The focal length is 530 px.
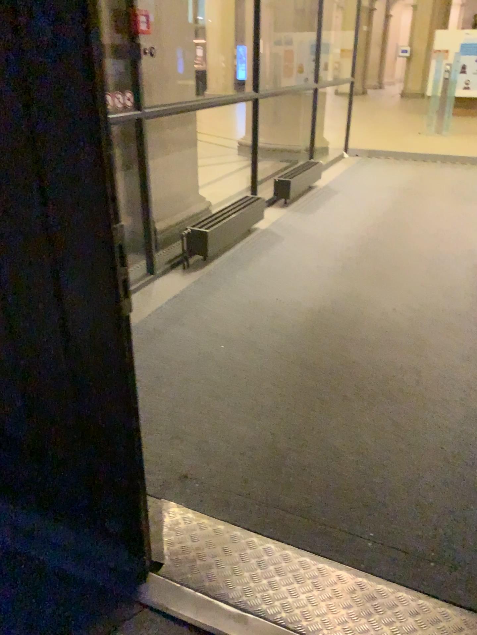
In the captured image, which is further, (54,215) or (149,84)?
(149,84)

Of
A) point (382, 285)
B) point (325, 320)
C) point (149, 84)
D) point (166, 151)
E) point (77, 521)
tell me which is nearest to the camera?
point (77, 521)

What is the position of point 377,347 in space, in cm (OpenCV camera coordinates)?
(78, 21, 295)

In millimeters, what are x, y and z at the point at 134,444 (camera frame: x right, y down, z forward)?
(-269, 348, 1374)

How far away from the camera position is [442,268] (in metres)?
4.01

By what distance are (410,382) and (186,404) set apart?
1.12 metres

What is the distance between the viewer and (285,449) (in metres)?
2.20

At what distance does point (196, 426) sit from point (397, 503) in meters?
0.89

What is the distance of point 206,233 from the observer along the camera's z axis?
4.22m

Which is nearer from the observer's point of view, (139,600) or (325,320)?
(139,600)

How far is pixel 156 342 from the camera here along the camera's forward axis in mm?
2984

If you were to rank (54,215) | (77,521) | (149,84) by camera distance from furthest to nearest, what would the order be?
1. (149,84)
2. (77,521)
3. (54,215)

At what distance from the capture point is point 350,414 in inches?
95.0

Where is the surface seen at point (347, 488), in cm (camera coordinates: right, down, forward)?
(42, 67, 200)

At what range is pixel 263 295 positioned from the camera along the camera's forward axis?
3586 millimetres

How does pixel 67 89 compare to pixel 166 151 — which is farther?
pixel 166 151

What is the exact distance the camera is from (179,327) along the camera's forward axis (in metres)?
3.15

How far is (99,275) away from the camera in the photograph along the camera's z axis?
1142mm

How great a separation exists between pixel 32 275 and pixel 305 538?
1.23m

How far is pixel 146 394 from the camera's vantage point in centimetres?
254

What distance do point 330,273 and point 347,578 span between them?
2.58 m

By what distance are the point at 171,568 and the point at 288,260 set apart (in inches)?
113

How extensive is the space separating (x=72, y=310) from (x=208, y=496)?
1012 mm
